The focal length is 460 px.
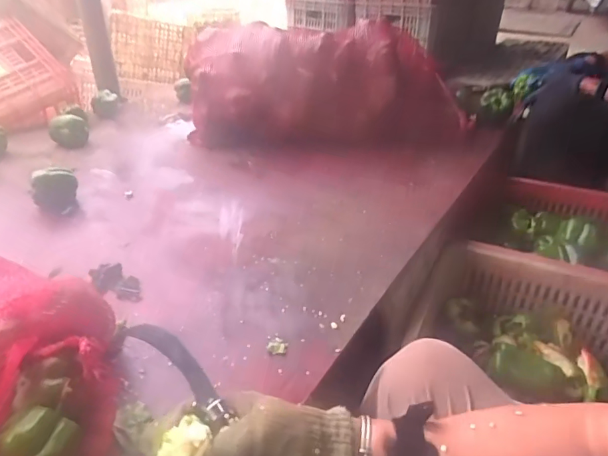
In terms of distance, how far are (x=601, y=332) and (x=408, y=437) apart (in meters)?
0.702

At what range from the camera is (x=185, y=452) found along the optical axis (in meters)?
0.303

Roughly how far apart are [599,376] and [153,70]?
2.037 metres

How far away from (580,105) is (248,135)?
0.765 metres

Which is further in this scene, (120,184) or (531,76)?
(531,76)

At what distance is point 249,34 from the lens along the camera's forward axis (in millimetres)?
1162

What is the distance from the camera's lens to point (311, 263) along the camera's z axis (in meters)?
0.730

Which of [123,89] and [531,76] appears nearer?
[531,76]

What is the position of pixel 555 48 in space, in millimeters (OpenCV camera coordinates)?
(1143, -817, 2132)

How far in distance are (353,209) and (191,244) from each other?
0.301m

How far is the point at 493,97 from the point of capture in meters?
1.154

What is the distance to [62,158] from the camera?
3.872ft

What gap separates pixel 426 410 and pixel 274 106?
0.955m

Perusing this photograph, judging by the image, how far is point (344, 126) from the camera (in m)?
1.134

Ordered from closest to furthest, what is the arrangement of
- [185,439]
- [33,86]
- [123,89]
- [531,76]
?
[185,439]
[531,76]
[33,86]
[123,89]

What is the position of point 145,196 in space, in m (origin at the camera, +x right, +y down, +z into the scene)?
(-0.344, -0.069, 0.987)

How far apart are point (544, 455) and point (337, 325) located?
12.93 inches

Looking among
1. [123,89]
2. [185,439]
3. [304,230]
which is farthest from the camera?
[123,89]

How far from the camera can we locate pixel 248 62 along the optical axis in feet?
3.832

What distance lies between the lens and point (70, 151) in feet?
3.970

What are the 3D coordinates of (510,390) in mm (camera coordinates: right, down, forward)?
(320, 252, 723)

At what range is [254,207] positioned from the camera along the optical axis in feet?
2.988

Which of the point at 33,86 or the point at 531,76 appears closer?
the point at 531,76
